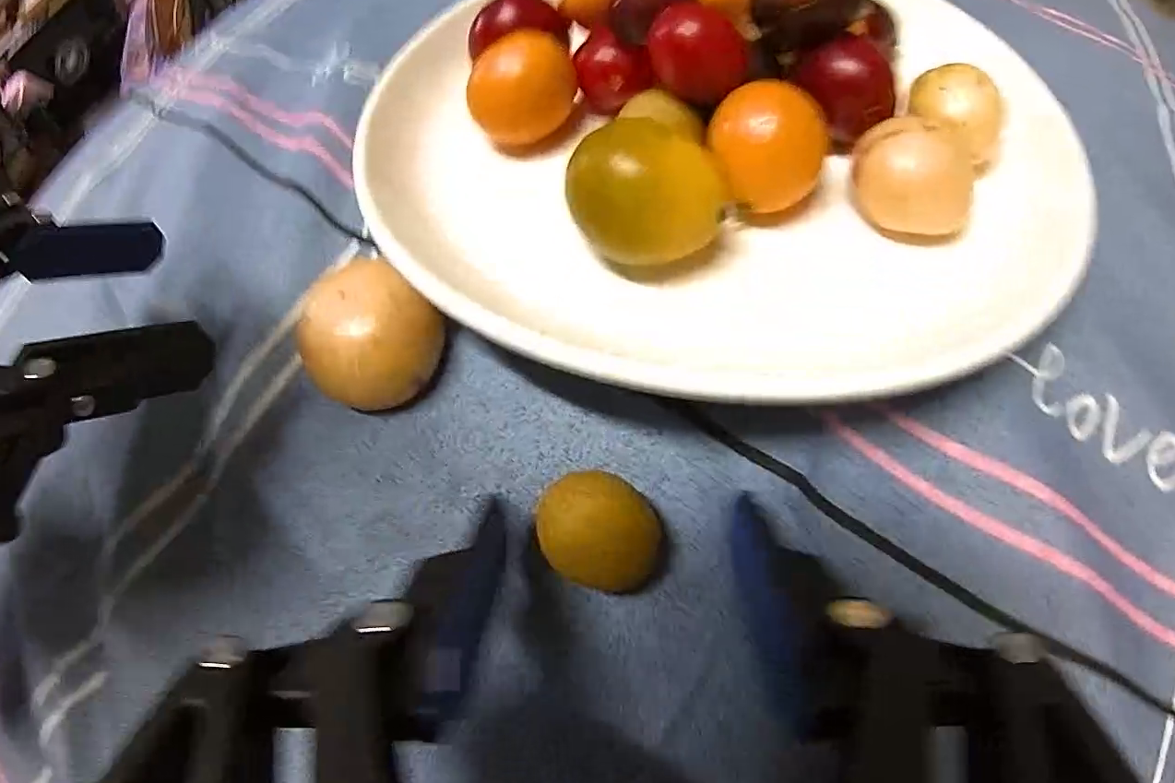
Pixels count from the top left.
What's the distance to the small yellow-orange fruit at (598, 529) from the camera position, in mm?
111 mm.
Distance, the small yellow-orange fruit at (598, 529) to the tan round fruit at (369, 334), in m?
0.077 m.
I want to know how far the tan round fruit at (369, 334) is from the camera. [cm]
13.5 cm.
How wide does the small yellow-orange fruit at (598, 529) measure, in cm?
2.8 cm.
